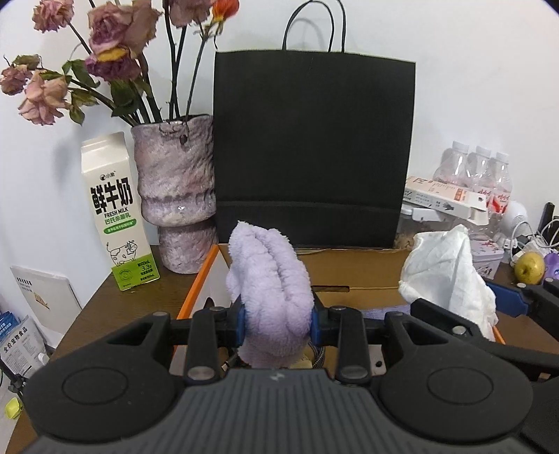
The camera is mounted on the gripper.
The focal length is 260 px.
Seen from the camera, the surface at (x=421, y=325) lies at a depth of 3 inches.
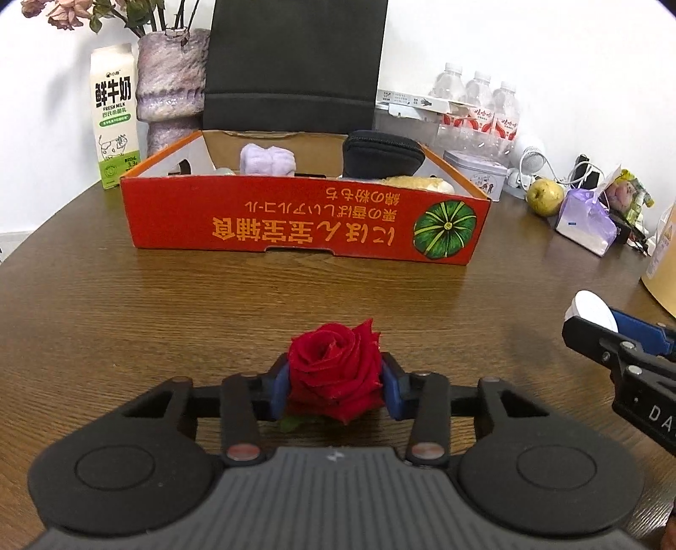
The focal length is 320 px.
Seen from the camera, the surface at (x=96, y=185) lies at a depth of 16 inches.
